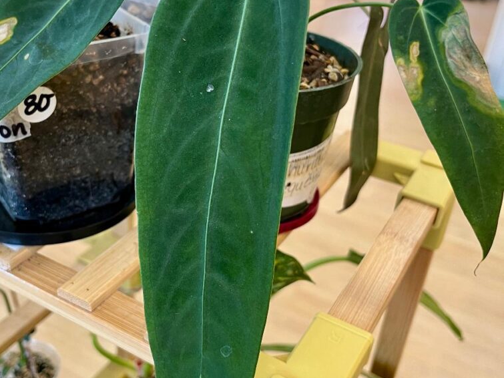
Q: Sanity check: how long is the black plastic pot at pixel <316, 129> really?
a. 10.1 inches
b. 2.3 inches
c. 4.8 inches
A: c.
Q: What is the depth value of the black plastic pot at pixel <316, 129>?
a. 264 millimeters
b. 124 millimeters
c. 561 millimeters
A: c.
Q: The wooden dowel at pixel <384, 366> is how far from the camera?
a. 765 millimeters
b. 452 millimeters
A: a.
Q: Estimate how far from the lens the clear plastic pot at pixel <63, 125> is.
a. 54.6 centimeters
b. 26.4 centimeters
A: a.
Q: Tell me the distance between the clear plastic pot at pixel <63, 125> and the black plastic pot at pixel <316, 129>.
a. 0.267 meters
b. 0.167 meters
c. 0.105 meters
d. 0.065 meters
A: b.
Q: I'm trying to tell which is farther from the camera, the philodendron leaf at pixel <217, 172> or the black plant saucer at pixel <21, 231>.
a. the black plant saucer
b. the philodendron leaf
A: a.
